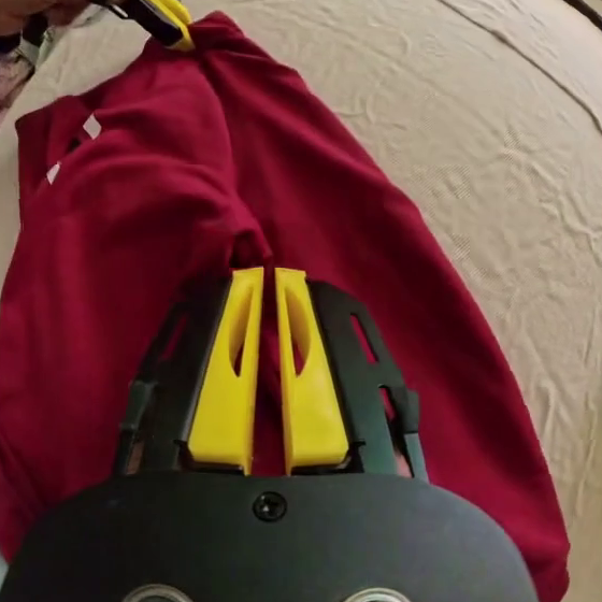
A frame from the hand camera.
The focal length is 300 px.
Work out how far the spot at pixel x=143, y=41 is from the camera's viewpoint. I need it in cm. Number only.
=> 23.5
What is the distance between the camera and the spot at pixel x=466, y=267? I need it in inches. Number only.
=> 7.2
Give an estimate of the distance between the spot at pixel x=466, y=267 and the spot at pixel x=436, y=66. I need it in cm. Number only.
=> 20.0
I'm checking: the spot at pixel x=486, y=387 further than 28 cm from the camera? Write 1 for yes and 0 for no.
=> 0
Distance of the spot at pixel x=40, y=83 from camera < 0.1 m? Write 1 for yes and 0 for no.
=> 0
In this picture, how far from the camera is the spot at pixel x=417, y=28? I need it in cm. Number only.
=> 22.8
